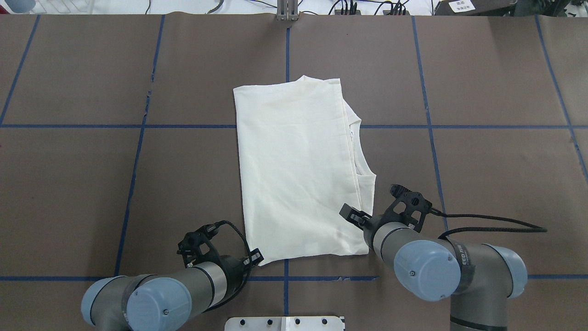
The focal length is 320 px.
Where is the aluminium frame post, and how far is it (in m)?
(287, 10), 0.991 m
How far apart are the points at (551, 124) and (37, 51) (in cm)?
152.8
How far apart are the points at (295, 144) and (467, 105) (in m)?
0.518
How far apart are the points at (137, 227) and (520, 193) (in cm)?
97.6
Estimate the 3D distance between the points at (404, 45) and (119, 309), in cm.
98.9
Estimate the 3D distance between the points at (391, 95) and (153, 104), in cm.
68.7
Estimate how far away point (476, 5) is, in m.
1.112
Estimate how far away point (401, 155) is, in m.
0.870
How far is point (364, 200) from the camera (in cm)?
81.9
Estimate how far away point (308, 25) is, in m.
1.025
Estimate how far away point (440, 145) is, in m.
0.886
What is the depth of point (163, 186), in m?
0.832
